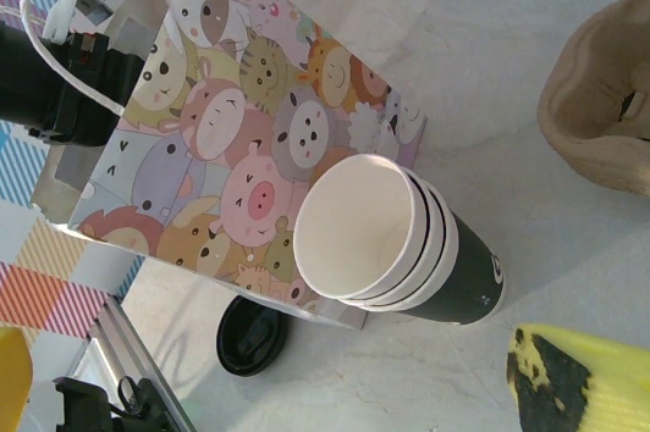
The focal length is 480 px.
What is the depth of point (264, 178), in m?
0.344
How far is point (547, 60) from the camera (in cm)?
38.8
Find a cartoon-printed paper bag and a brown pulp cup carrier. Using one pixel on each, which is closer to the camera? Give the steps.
Cartoon-printed paper bag: at (249, 101), depth ≈ 32.9 cm
Brown pulp cup carrier: at (598, 101), depth ≈ 28.8 cm
Depths: 28.8 < 32.9
Closer to the camera: brown pulp cup carrier
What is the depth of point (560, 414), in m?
0.078
